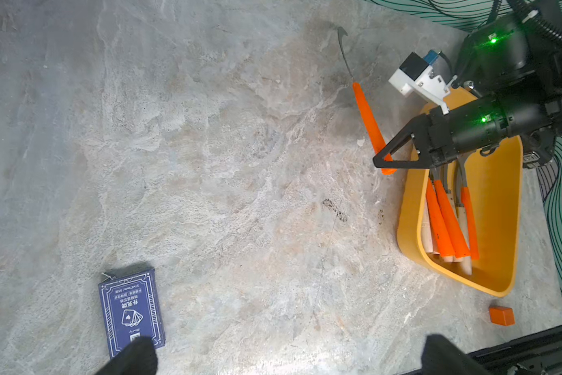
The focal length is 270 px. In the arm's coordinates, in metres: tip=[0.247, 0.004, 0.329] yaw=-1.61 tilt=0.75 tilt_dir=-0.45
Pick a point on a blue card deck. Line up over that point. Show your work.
Blue card deck: at (129, 295)
Where the gripper would land: (210, 273)
Error right in the image ≈ -0.097 m
Error up in the image ≈ -0.020 m
Image right, in the arm's axes = (cos(yaw), sin(yaw)) = (cos(-1.61), sin(-1.61)) = (-0.039, -0.999)
Image up, in the arm's axes = (-sin(yaw), cos(yaw)) = (0.999, -0.039)
Move = error right × image right + error up × image up = -0.097 × (-0.039, -0.999) + (-0.020) × (0.999, -0.039) = (-0.016, 0.098) m
New position = tip + move = (0.247, 0.004) + (-0.016, 0.098) = (0.231, 0.102) m
Distance to move = √((-0.016)² + 0.098²) = 0.099 m
Lined up to begin with (within 0.02 m)? 0.099 ≥ 0.02, so no
